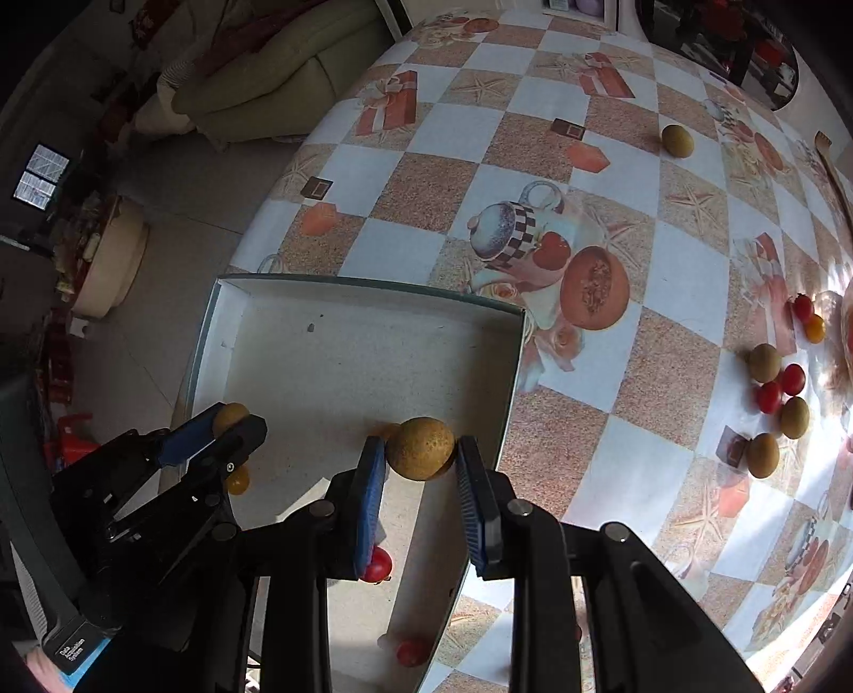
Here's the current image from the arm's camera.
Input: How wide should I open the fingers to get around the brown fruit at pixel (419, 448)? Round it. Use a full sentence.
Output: Edge to edge, the brown fruit at pixel (419, 448) spans 0.02 meters.
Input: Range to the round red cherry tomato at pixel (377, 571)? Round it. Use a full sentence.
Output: The z-distance from the camera to the round red cherry tomato at pixel (377, 571) is 0.15 meters.
